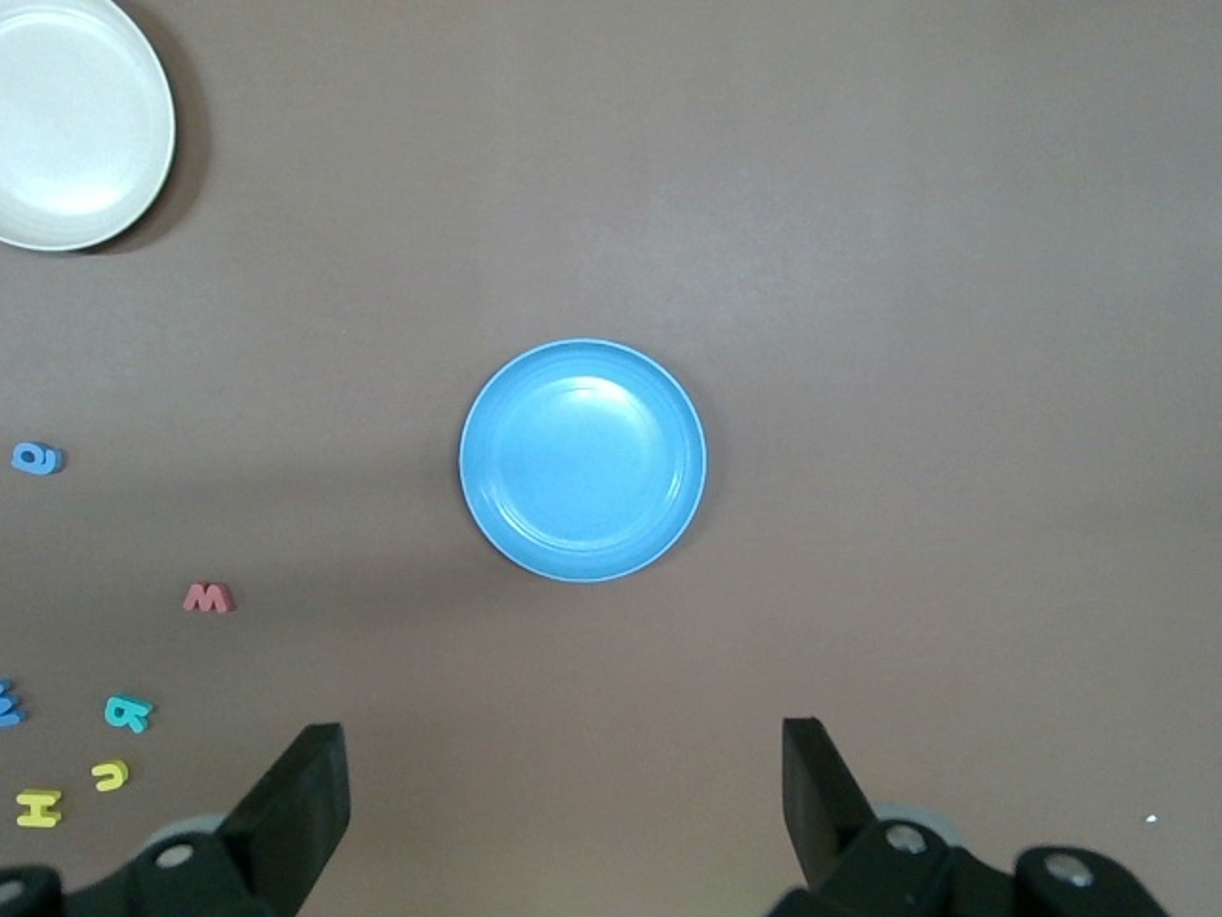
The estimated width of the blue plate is 19.7 cm.
